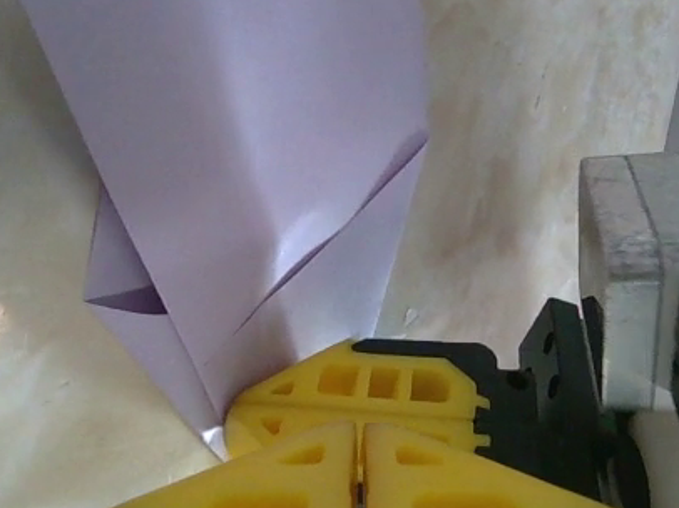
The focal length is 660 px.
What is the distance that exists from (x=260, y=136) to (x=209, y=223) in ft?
0.079

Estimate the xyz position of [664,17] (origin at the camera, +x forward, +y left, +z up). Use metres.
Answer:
(0.450, -0.231, 0.168)

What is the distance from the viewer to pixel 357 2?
172 millimetres

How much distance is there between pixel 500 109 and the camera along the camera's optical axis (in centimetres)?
26.5

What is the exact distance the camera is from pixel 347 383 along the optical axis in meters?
0.178

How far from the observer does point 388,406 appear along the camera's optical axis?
0.164 metres

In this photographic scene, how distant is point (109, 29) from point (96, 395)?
2.95 inches

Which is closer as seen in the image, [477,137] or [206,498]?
[206,498]

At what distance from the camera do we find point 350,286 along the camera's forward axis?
0.680 feet

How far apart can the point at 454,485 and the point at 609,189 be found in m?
0.081

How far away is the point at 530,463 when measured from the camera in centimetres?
14.9

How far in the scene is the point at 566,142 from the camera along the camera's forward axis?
345 millimetres

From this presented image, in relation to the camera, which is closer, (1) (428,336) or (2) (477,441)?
(2) (477,441)

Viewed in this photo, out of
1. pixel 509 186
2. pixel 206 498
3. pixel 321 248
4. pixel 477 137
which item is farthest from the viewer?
pixel 509 186

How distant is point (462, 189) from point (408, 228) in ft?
0.129

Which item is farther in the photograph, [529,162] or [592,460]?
[529,162]

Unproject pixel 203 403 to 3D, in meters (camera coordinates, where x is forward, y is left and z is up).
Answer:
(0.169, 0.034, -0.038)

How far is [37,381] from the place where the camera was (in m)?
0.129

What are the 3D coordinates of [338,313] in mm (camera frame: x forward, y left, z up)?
(205, 0, -18)

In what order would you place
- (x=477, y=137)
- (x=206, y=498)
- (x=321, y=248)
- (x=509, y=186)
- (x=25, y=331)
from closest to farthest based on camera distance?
(x=206, y=498) < (x=25, y=331) < (x=321, y=248) < (x=477, y=137) < (x=509, y=186)

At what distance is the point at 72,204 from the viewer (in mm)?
124

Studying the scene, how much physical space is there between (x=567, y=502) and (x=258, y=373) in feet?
0.390

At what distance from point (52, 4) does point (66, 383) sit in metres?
0.073
